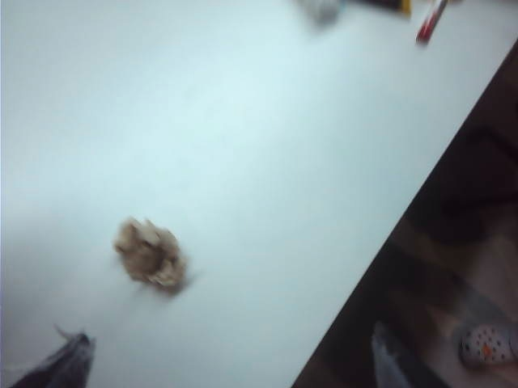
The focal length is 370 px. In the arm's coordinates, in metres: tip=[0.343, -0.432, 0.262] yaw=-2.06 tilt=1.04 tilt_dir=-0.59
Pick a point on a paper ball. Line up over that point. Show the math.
Paper ball: pixel (150, 255)
Going straight down, the gripper lands at: (201, 385)
Gap right in the image ≈ -0.051 m
Gap up in the image ≈ 0.089 m
Image right, in the arm's axes = (cos(yaw), sin(yaw)) = (cos(-2.06), sin(-2.06)) = (-0.470, -0.883)
Image up, in the arm's axes = (-sin(yaw), cos(yaw)) = (0.883, -0.470)
Move = gap right × image right + gap up × image up = -0.051 × (-0.470, -0.883) + 0.089 × (0.883, -0.470) = (0.103, 0.003) m
Target = tip + move = (0.343, -0.432) + (0.103, 0.003) = (0.446, -0.429) m
Length of the move = √(0.103² + 0.003²) = 0.103 m
Lined up already (within 0.02 m)? 0.103 ≥ 0.02, so no
